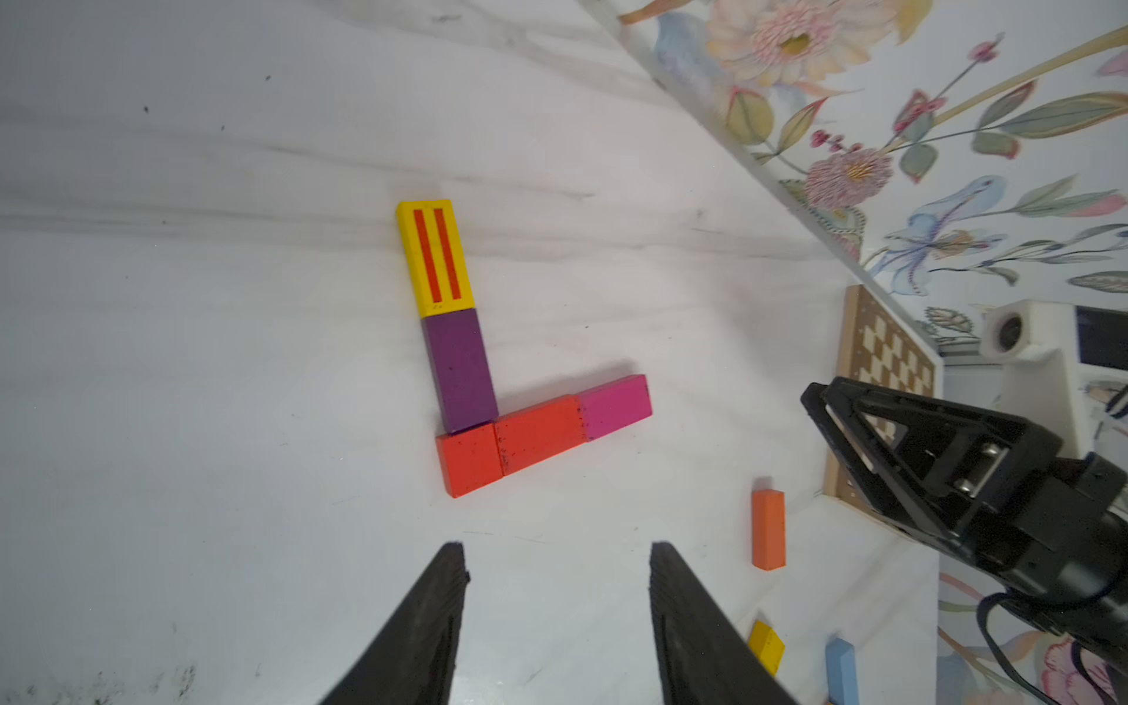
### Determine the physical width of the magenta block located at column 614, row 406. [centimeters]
around 3.1 centimeters

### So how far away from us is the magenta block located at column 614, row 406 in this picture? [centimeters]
around 26.6 centimeters

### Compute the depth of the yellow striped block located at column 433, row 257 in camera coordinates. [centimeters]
around 21.1 centimeters

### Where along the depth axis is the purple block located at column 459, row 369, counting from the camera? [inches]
around 8.4 inches

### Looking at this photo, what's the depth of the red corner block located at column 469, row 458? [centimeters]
around 21.2 centimeters

